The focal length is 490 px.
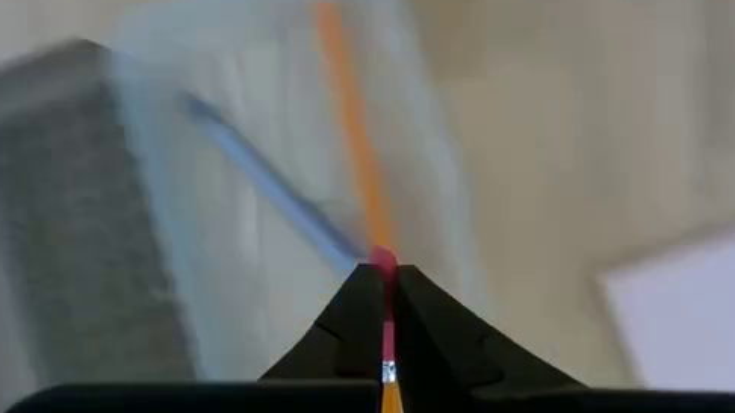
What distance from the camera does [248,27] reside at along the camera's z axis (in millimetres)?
254

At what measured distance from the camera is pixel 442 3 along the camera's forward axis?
24.3cm

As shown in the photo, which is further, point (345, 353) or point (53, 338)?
point (53, 338)

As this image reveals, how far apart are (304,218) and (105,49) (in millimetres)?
145

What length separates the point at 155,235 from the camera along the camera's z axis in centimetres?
25.6

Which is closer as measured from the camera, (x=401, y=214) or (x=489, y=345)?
(x=489, y=345)

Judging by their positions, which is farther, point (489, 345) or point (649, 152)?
point (649, 152)

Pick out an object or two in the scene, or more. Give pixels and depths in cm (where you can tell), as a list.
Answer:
- blue pen (266, 188): 25.5 cm
- orange pencil (387, 392)

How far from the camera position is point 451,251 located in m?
0.248

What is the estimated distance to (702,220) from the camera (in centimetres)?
23.3

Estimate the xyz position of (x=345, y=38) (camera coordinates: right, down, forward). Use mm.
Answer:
(-11, -85, 249)

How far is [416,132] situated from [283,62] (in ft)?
0.256

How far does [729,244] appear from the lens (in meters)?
0.230

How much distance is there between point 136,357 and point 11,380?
0.084 m

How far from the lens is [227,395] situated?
0.035 metres

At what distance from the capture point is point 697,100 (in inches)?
9.15

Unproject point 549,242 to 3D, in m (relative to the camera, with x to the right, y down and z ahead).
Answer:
(0.088, 0.018, 0.242)

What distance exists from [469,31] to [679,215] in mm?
132
